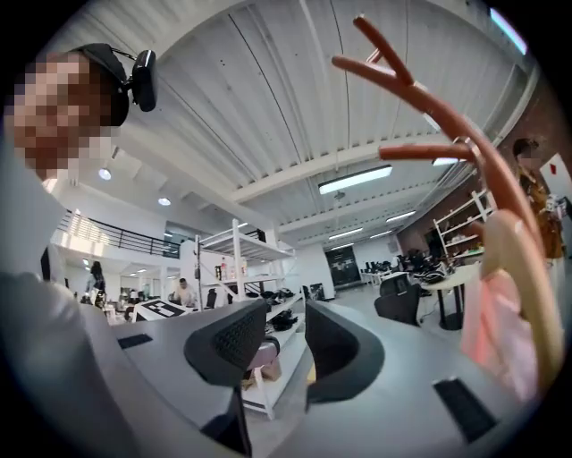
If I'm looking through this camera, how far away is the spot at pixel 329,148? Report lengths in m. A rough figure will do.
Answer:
1.63 m.
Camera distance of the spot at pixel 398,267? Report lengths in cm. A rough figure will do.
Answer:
441 cm.
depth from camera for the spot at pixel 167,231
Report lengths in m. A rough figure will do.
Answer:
5.59 m.
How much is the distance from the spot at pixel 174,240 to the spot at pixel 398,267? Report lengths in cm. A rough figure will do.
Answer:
1030 cm.
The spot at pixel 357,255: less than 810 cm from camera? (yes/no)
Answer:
Yes.
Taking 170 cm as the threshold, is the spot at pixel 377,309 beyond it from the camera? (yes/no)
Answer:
No.
